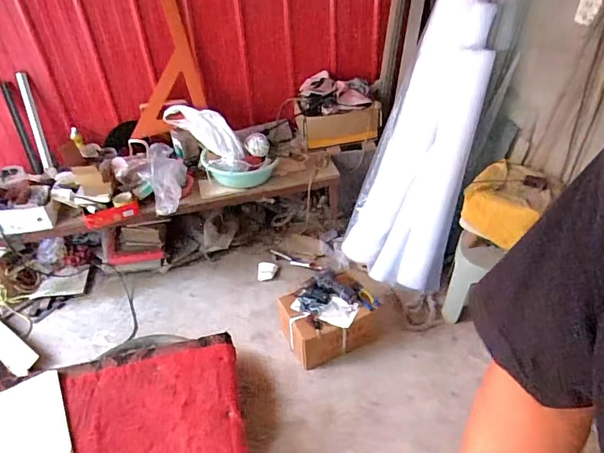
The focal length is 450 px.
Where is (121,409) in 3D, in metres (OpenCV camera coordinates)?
(-0.295, 0.299, 0.723)

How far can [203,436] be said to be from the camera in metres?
0.680

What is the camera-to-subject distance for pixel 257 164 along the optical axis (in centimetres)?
203.0

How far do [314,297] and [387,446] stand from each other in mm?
576

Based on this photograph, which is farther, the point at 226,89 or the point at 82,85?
the point at 226,89

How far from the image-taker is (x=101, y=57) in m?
2.281

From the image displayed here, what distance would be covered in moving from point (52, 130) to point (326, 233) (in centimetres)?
147.2

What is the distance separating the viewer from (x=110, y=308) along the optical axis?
6.839 feet

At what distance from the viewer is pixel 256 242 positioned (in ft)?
7.768

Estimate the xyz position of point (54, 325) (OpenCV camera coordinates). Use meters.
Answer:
(-1.121, 0.448, 2.017)

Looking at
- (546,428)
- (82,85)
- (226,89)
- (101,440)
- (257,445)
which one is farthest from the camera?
(226,89)

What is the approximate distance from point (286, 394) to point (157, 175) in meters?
1.099

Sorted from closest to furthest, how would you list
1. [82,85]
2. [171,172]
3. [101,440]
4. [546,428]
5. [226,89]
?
[546,428], [101,440], [171,172], [82,85], [226,89]

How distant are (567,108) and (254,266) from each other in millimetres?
1478

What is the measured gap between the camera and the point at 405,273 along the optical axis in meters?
2.044

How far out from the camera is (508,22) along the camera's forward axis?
1752 millimetres

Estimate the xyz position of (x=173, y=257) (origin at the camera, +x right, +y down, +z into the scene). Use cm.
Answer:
(-65.3, 16.1, 228.6)

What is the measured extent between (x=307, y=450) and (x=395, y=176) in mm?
1175

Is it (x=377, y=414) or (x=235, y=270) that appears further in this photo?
(x=235, y=270)

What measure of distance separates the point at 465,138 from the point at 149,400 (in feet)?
5.337

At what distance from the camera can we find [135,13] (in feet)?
7.355

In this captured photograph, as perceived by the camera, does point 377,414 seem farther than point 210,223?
No

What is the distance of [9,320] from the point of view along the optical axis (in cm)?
205.1
